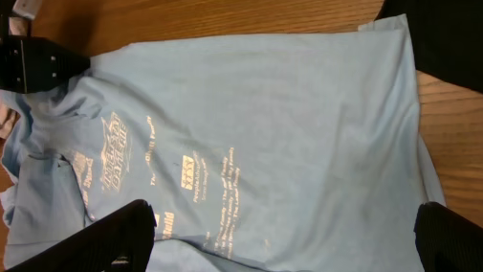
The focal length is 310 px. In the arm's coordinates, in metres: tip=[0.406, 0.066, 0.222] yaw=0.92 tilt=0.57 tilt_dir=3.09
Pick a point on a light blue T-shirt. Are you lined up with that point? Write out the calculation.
Light blue T-shirt: pixel (250, 129)
Where the gripper would land: (364, 147)
Offset right in the image ≈ -0.129 m
Offset up in the image ≈ 0.015 m
Image right, in the arm's axes = (cos(yaw), sin(yaw)) = (cos(0.92), sin(0.92)) = (0.606, 0.796)
Image up, in the arm's axes = (-sin(yaw), cos(yaw)) = (-0.796, 0.606)
Move = offset right × image right + offset up × image up = -0.129 × (0.606, 0.796) + 0.015 × (-0.796, 0.606) = (-0.090, -0.094) m
Goal = tip + move = (0.406, 0.066) + (-0.090, -0.094) = (0.316, -0.028) m
Distance to move = √((-0.090)² + (-0.094)²) = 0.130 m
Lined up (within 0.02 m)? 0.130 ≥ 0.02, so no
